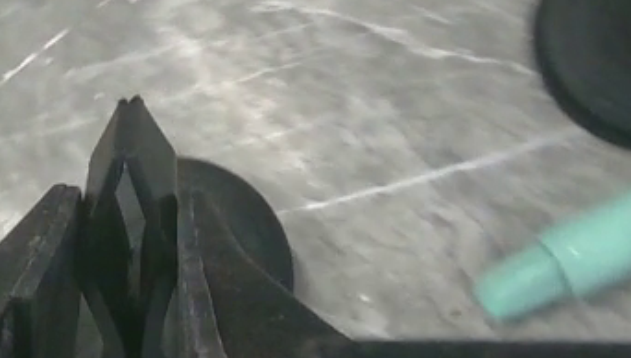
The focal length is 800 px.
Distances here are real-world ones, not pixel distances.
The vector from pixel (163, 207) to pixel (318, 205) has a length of 28.3 cm.
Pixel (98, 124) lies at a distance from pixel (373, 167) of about 14.6 cm.
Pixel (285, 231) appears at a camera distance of 41.0 cm.
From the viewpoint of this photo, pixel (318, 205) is 41.2 cm away.
